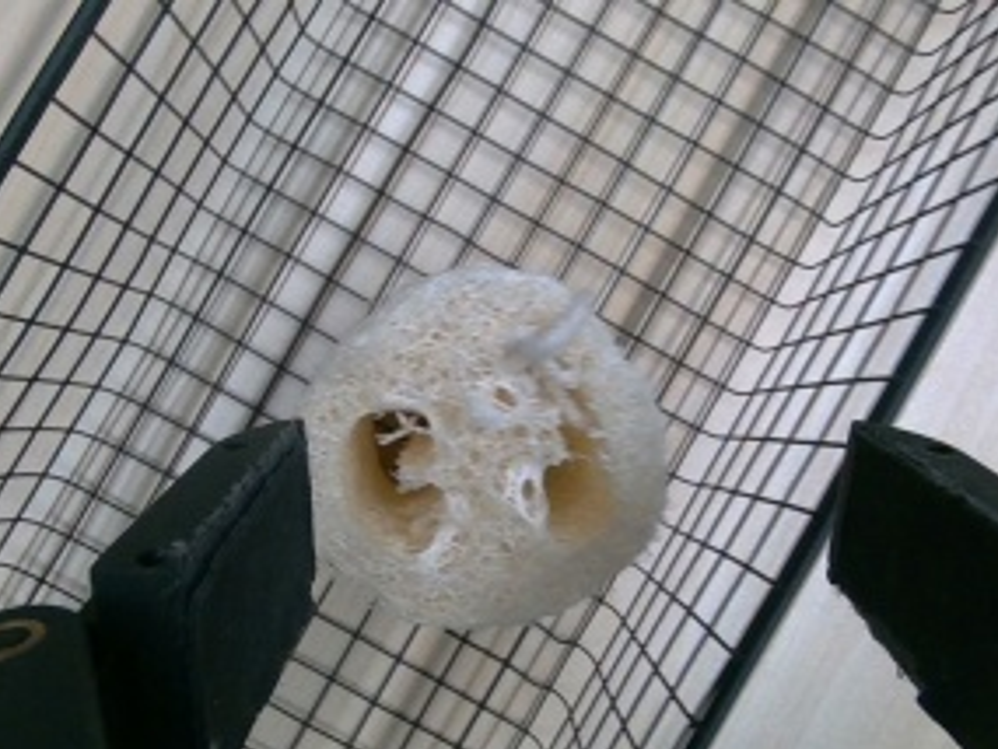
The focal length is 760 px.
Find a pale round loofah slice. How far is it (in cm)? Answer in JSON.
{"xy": [484, 449], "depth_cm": 12.1}
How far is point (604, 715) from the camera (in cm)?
20.0
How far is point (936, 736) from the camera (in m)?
0.21
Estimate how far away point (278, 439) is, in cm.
8.9
